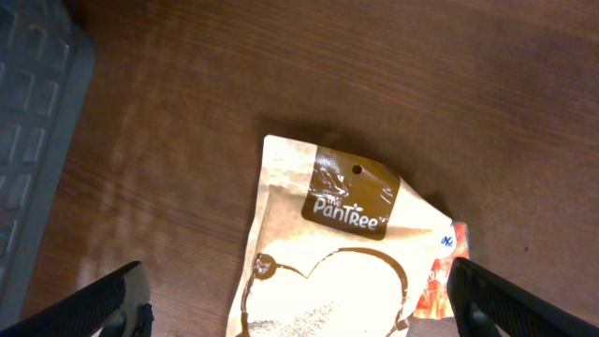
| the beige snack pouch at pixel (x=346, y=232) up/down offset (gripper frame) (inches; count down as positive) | 3.2 |
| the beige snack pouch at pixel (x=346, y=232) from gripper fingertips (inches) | 6.1 |
